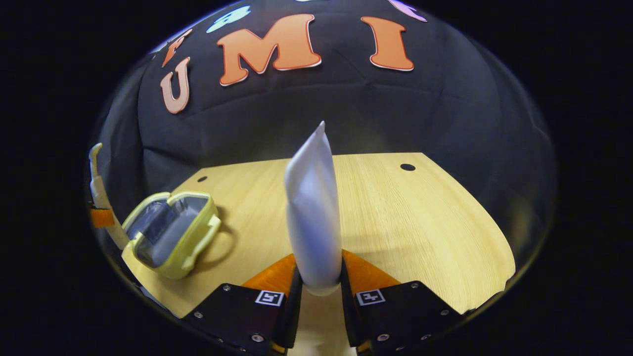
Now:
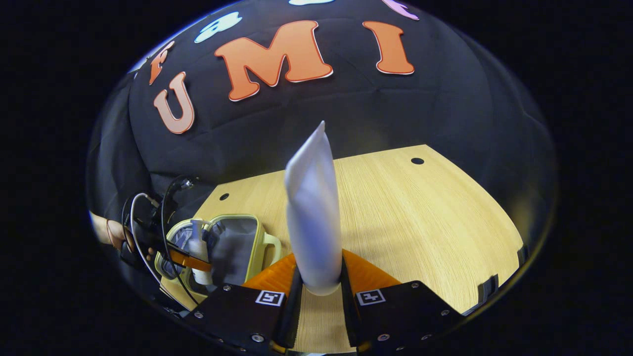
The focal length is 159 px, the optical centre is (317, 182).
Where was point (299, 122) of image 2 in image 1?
[281, 111]
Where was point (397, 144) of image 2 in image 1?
[388, 147]
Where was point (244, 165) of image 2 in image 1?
[225, 151]
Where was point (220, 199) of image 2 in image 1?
[198, 181]
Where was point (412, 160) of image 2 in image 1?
[402, 166]
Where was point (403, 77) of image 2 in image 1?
[400, 74]
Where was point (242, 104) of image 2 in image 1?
[230, 89]
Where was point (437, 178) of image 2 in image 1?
[428, 187]
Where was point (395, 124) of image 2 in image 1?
[387, 123]
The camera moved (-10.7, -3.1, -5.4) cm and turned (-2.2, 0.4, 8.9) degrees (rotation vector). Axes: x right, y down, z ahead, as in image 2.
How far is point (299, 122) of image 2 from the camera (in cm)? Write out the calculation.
Same point in image 1: (281, 111)
Lens distortion: too large to triangulate
Depth by eye ≈ 54.3 cm
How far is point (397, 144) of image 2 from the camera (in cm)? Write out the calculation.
Same point in image 1: (388, 147)
Lens distortion: too large to triangulate
Depth by eye ≈ 62.7 cm
